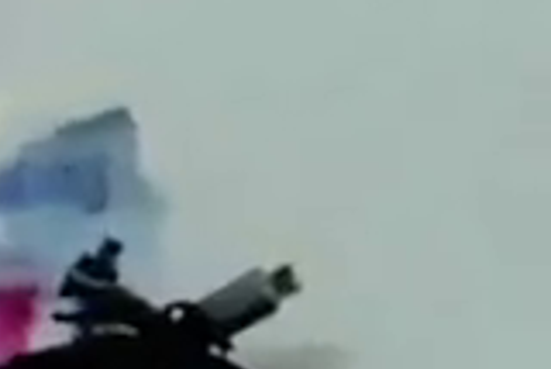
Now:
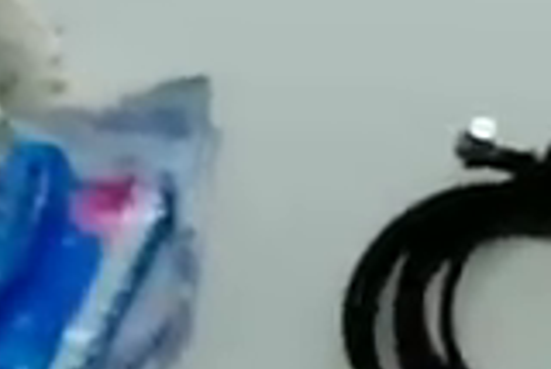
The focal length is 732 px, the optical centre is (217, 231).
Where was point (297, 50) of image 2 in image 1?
[255, 43]
